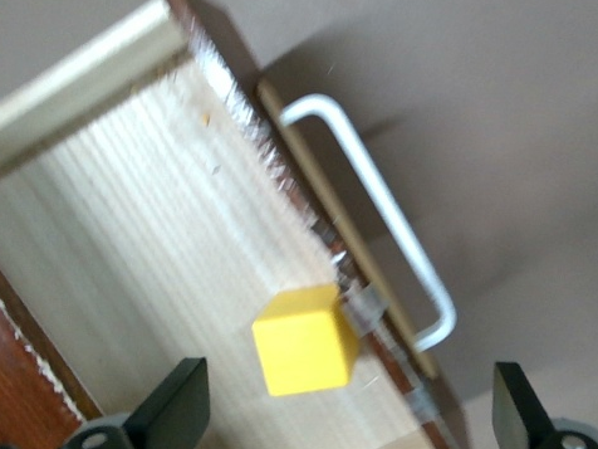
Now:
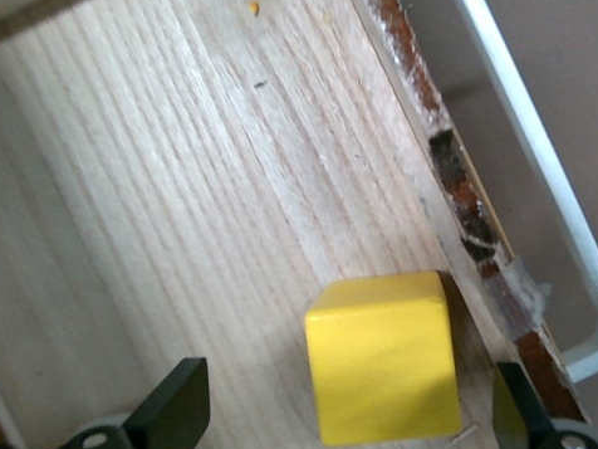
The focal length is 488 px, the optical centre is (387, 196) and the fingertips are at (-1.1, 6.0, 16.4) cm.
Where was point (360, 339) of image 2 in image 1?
[284, 336]
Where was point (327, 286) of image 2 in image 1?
[275, 295]
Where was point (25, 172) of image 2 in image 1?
[71, 236]
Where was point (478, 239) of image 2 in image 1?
[345, 276]
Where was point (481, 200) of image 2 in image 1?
[349, 250]
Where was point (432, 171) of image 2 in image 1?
[316, 239]
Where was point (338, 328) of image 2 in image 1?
[272, 330]
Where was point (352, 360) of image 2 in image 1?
[281, 348]
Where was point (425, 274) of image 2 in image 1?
[331, 287]
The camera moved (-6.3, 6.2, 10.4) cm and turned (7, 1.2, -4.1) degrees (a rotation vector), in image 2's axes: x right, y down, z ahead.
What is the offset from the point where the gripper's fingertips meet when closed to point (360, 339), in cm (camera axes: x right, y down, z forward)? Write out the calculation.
Match in image 1: (284, 336)
Lens distortion: small
Corrected for the turn = (284, 336) rotated by (-7, -1.2, 4.1) degrees = (256, 395)
Disparity in x = 256 - 360 = -104 px
Pixels from centre = 256 - 387 = -131 px
Depth = (focal length · move right - pixels from centre · move ahead) / disparity = (488 · (-6.3) - (-131) · 10.4) / (-104) = (-3074.4 - (-1362.4)) / (-104) = -1712 / (-104) = 16.5 cm
Right of the camera = (x - centre x) · depth / focal length = (360 - 387) · 16.5 / 488 = -0.9 cm
Down from the camera = (y - centre y) · depth / focal length = (339 - 196) · 16.5 / 488 = 4.8 cm
Offset = (right, down, depth) - fingertips = (-0.9, 4.8, 16.5) - (-1.1, 6.0, 16.4) = (0.2, -1.2, 0.1) cm
Between the fingers? maybe
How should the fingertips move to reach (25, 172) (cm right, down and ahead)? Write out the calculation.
Match in image 1: (71, 236)
Lens distortion: small
Corrected for the turn = (71, 236) rotated by (-7, -1.2, 4.1) degrees = (47, 274)
Disparity in y = 274 - 172 = 102 px
Pixels from centre = 274 - 196 = 78 px
Depth = (focal length · move down - pixels from centre · move ahead) / disparity = (488 · 6.2 - 78 · 10.4) / 102 = (3025.6 - 811.2) / 102 = 2214.4 / 102 = 21.7 cm
Right of the camera ≈ -16.3 cm
Down from the camera ≈ -1.1 cm
Offset = (right, down, depth) - fingertips = (-16.3, -1.1, 21.7) - (-1.1, 6.0, 16.4) = (-15.2, -7.1, 5.3) cm
Between the fingers? no
